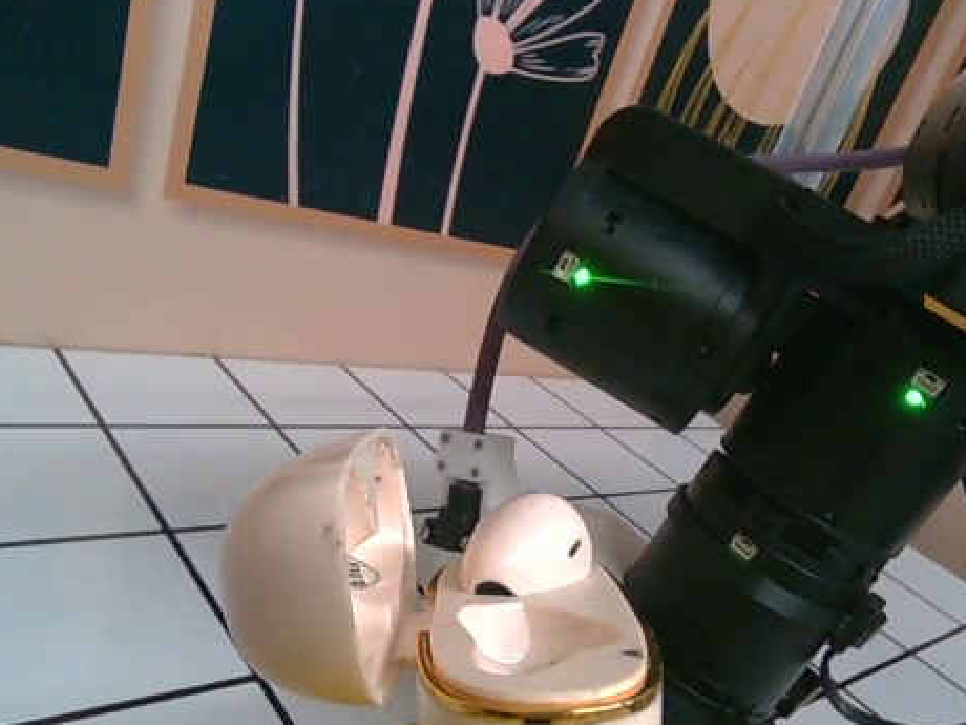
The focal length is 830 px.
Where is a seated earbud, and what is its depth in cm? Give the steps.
Pixel: (528, 549)
Endpoints: (467, 545), (591, 545)
Apparent size = 591 - 467 = 124 px
Real size: about 1.4 cm
Distance = focal length * real size / apparent size = 830 * 1.4 / 124 = 9.4 cm
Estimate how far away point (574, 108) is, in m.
0.646
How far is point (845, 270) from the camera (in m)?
0.187
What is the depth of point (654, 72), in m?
0.677
